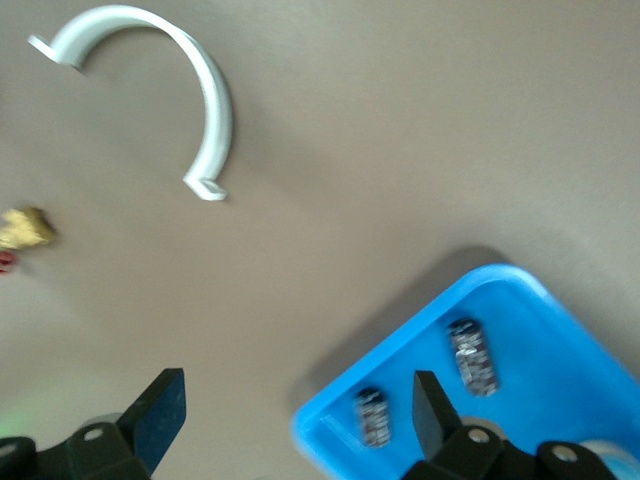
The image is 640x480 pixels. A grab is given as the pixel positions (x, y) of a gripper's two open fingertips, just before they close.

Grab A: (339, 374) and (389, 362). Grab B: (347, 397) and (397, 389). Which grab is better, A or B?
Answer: B

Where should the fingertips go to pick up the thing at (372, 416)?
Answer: [[349, 409], [400, 408]]

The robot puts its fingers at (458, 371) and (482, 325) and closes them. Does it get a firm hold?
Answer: No

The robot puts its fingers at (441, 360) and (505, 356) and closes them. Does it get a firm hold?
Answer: Yes

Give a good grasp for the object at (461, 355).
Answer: [[442, 354], [499, 342]]

